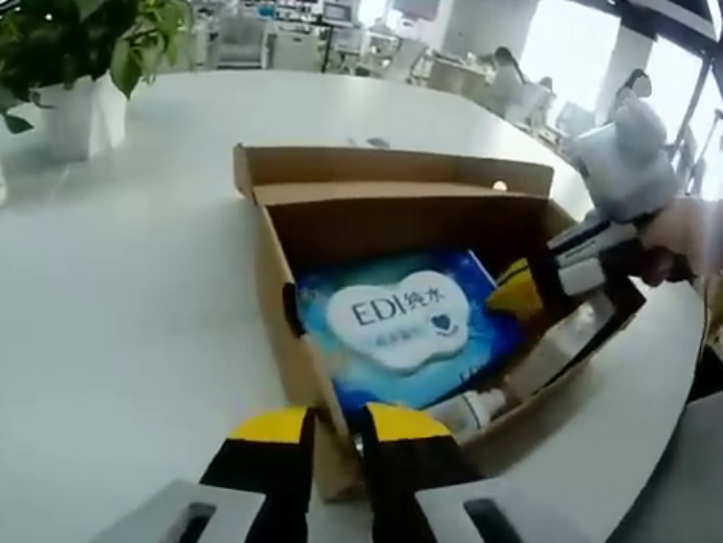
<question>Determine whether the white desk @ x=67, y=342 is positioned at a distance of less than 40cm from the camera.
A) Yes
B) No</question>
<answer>A</answer>
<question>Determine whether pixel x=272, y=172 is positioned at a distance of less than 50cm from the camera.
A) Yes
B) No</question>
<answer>A</answer>
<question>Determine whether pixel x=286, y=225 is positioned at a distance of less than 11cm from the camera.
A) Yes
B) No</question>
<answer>B</answer>
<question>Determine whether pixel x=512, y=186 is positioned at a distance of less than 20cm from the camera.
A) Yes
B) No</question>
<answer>B</answer>
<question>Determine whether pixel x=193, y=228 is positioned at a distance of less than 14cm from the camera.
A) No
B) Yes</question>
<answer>A</answer>
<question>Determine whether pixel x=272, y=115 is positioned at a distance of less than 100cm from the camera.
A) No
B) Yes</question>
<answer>B</answer>
